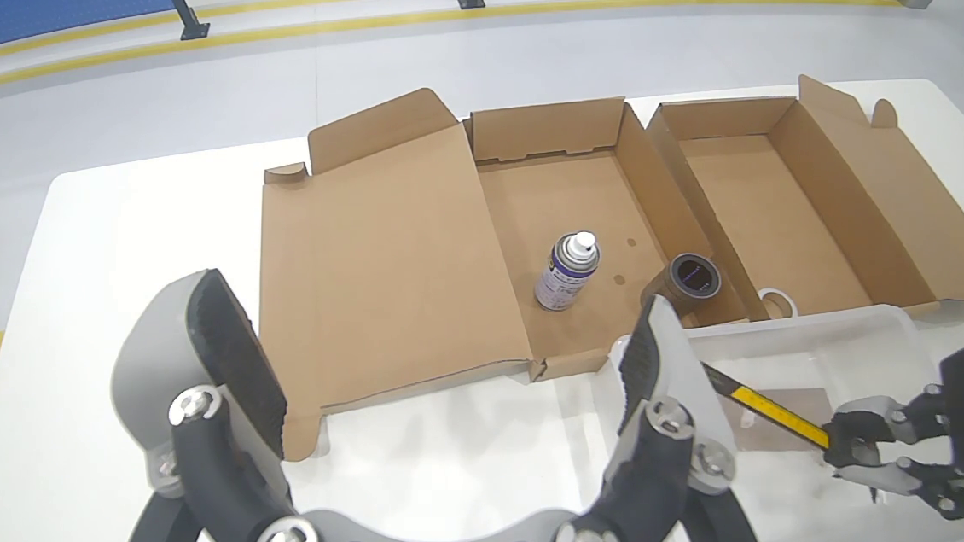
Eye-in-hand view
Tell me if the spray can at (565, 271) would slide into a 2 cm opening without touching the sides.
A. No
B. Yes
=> A.
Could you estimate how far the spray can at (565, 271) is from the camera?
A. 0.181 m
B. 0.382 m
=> B.
